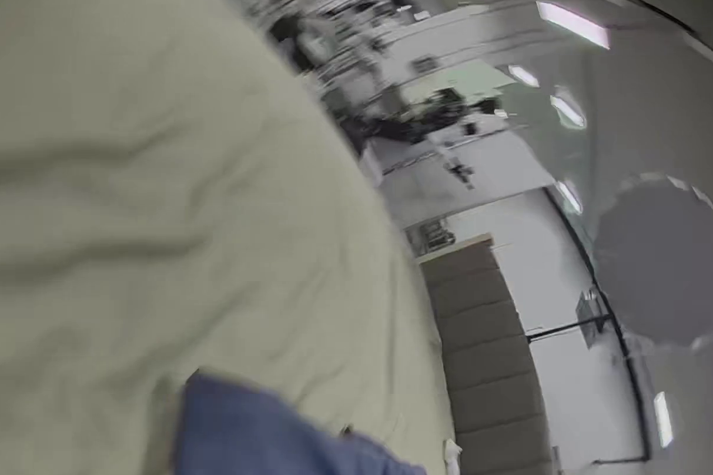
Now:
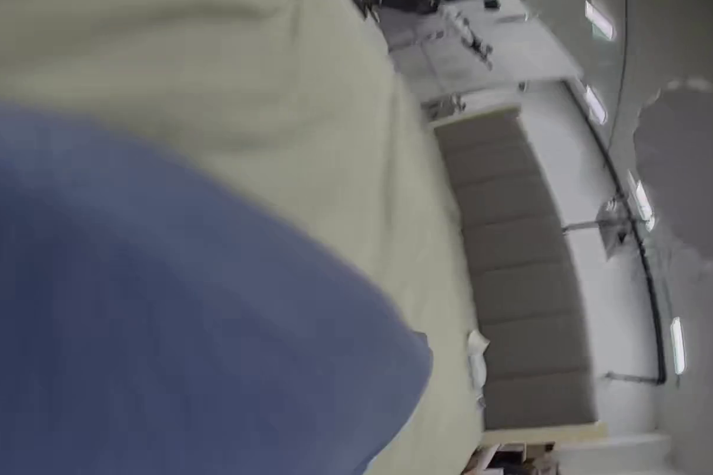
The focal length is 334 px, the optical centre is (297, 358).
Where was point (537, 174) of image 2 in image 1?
[505, 301]
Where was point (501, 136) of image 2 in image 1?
[476, 268]
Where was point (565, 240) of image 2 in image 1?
[530, 355]
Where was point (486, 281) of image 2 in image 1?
[463, 396]
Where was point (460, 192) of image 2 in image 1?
[442, 322]
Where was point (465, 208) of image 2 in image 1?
[446, 335]
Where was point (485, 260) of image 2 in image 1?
[462, 379]
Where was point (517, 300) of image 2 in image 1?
[488, 410]
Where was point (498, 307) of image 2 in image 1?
[472, 417]
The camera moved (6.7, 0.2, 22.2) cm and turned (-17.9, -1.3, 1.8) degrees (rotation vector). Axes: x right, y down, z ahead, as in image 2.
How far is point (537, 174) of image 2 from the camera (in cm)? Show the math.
In image 1: (505, 301)
Lens distortion: too large to triangulate
Depth by eye ≈ 79.9 cm
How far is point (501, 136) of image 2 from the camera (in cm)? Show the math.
In image 1: (476, 268)
Lens distortion: too large to triangulate
Depth by eye ≈ 86.8 cm
